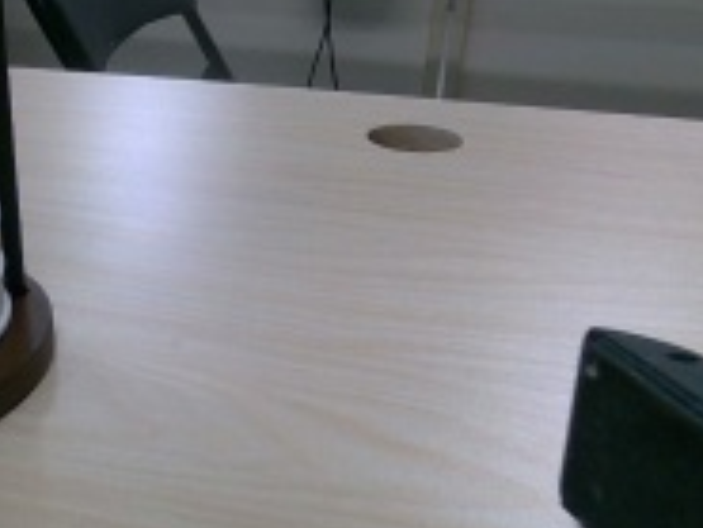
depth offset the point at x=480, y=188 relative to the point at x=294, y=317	12.2 centimetres
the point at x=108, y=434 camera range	20.6 centimetres
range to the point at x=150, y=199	35.7 centimetres
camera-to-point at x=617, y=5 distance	158.2 centimetres
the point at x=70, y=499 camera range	18.3 centimetres
